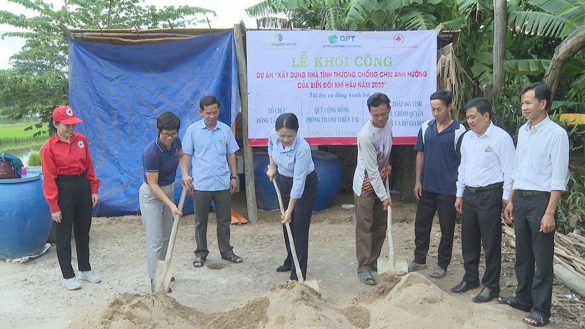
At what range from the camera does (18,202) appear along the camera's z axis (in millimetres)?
4523

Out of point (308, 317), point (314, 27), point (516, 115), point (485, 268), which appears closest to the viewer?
point (308, 317)

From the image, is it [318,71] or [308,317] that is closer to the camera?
[308,317]

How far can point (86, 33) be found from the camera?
5.63m

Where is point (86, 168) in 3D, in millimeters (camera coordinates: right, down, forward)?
(-1772, 33, 4012)

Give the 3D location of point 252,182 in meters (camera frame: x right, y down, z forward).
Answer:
(-0.51, 0.22, 5.89)

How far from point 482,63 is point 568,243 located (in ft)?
10.8

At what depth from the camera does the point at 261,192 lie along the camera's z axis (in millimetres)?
6371

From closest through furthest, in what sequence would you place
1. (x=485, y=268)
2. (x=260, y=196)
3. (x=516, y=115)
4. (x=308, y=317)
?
(x=308, y=317), (x=485, y=268), (x=516, y=115), (x=260, y=196)

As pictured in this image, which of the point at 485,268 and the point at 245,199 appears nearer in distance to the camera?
the point at 485,268

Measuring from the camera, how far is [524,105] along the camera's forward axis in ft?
10.3

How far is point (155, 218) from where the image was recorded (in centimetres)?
380

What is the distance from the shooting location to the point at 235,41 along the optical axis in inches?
221

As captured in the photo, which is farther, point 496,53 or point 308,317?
point 496,53

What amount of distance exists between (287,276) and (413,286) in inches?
53.2

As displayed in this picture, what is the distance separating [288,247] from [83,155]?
192 cm

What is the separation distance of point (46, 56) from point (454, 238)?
8.87 meters

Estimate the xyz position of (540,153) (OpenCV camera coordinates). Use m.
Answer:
(1.63, -0.07, 3.07)

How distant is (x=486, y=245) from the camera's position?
11.8 ft

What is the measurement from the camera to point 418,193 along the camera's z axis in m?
4.27

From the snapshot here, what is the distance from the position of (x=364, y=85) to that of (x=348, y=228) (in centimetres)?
177

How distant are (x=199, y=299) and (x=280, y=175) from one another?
3.94ft

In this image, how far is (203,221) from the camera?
4414 mm
